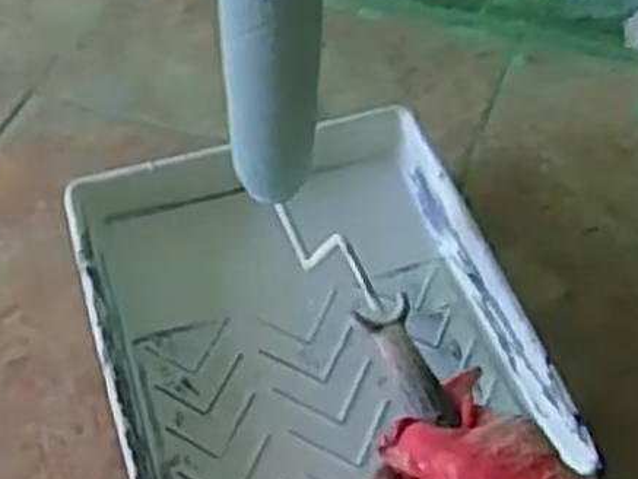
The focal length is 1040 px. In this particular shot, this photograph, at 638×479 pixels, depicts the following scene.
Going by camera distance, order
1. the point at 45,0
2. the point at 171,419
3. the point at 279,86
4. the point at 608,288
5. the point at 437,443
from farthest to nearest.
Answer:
1. the point at 45,0
2. the point at 608,288
3. the point at 171,419
4. the point at 279,86
5. the point at 437,443

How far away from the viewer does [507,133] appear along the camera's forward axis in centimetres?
92.0

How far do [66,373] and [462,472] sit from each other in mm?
384

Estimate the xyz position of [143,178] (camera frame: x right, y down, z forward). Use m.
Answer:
(-0.136, -0.047, 0.806)

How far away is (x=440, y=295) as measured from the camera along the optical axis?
0.779m

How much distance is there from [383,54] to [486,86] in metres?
0.106

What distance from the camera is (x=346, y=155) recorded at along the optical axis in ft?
2.781

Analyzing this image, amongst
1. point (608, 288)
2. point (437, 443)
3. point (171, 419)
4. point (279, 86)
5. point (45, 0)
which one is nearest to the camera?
point (437, 443)

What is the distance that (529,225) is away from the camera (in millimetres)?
857

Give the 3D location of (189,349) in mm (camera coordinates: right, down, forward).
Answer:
(-94, 80, 749)

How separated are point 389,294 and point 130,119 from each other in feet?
1.003

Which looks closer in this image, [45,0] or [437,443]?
[437,443]

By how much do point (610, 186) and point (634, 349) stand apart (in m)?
0.164

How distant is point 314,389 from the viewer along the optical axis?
72.4 centimetres

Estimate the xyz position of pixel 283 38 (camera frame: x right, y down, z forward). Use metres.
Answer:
(-0.019, -0.108, 0.557)

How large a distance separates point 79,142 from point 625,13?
517 millimetres

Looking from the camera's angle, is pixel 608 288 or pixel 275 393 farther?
pixel 608 288

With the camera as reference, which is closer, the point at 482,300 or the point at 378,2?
the point at 482,300

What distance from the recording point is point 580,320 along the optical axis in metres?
0.797

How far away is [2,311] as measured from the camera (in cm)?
80.6

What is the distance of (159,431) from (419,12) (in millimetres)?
528

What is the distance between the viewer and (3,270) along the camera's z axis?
0.834 meters

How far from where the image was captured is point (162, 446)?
0.695 meters
